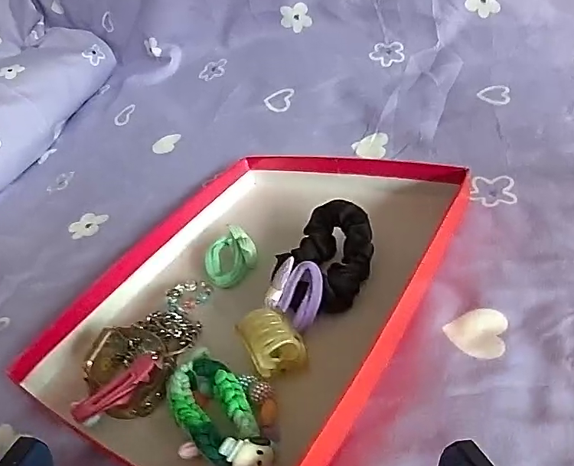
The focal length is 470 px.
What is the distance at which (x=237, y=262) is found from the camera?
0.333m

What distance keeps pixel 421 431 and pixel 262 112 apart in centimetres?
43.5

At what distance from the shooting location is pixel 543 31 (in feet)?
1.501

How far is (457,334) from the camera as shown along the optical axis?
0.237 m

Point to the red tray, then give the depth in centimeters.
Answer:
[430, 256], 26.6 centimeters

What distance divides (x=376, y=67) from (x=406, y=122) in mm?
109

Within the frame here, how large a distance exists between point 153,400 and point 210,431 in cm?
6.3

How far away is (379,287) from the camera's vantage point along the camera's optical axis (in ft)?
0.938

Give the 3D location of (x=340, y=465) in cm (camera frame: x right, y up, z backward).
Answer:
(2.5, -9.8, -18.4)

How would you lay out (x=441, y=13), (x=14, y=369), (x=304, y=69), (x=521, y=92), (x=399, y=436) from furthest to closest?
1. (x=304, y=69)
2. (x=441, y=13)
3. (x=521, y=92)
4. (x=14, y=369)
5. (x=399, y=436)

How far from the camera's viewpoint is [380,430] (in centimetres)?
19.5

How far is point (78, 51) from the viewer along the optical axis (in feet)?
2.309

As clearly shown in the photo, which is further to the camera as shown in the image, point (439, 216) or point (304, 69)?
point (304, 69)

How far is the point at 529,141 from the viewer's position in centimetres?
38.2

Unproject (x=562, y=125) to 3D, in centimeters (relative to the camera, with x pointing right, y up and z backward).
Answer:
(26.0, 11.0, -38.4)

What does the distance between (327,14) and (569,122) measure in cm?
33.5

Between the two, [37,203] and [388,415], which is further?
[37,203]

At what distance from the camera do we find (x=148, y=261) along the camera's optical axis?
0.361m

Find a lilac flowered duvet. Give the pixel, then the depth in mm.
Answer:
(385, 10), 538 mm
